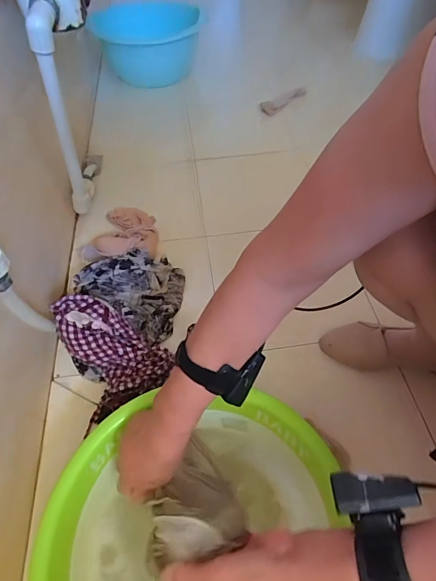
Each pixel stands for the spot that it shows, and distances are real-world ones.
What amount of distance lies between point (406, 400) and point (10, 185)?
2.245ft

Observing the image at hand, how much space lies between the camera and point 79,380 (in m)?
0.651

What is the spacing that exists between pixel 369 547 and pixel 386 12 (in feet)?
4.986

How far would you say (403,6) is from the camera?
1.218m

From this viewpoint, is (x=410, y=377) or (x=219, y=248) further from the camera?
(x=219, y=248)

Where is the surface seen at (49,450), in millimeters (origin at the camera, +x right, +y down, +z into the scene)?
(-274, 260, 608)

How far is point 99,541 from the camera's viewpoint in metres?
0.475

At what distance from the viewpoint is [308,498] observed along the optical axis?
498 millimetres

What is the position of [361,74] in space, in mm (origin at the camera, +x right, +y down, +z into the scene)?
(531, -798, 1331)

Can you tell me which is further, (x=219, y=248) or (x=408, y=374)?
(x=219, y=248)

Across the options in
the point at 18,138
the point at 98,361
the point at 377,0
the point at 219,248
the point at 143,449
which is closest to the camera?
the point at 143,449

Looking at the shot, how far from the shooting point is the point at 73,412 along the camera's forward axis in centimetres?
62.6

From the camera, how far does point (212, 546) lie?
36.2cm

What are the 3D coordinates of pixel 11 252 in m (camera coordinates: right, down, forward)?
(-0.326, -0.061, 0.585)

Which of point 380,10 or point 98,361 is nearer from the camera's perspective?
point 98,361

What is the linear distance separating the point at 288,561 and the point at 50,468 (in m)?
0.444

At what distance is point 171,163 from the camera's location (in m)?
1.045

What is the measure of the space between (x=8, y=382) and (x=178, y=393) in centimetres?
27.3

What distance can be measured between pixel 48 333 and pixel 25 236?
0.160 metres

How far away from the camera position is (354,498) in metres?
0.319

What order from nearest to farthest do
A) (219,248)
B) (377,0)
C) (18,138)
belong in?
1. (18,138)
2. (219,248)
3. (377,0)

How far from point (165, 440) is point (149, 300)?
1.079ft

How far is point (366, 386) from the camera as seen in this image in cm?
59.7
